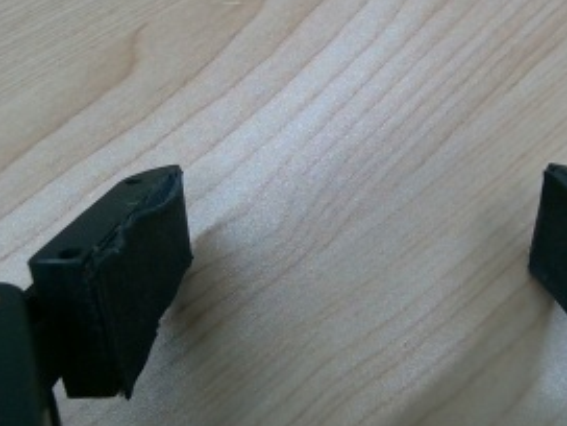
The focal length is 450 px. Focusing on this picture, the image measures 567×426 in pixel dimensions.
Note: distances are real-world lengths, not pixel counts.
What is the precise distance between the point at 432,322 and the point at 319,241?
0.030m

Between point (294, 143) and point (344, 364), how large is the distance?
0.176ft

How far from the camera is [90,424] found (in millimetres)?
92

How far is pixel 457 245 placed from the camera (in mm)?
99

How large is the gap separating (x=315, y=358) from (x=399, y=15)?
0.322 feet

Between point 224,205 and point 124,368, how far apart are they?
0.047 meters

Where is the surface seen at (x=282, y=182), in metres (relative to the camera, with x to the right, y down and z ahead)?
(0.000, -0.007, 0.109)

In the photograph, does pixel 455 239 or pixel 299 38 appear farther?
pixel 299 38

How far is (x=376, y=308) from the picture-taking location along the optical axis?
0.096m

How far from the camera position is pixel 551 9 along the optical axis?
0.411ft

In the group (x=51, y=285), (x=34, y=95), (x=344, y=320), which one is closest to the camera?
(x=51, y=285)

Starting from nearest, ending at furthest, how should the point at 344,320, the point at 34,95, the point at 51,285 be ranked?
the point at 51,285 → the point at 344,320 → the point at 34,95

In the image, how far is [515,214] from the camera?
0.332 ft

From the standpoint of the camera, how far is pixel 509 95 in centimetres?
11.4

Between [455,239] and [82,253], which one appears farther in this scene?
[455,239]

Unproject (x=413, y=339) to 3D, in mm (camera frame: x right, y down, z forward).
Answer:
(27, 26, 92)

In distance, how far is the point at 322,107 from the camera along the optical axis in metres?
0.117

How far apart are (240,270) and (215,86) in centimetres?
5.1

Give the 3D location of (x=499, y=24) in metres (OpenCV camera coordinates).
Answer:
(0.063, -0.055, 0.124)

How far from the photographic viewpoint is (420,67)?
0.120 m

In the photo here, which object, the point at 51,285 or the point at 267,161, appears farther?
the point at 267,161

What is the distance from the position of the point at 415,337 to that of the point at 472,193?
0.122 ft

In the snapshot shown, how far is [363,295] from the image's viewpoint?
0.318 feet
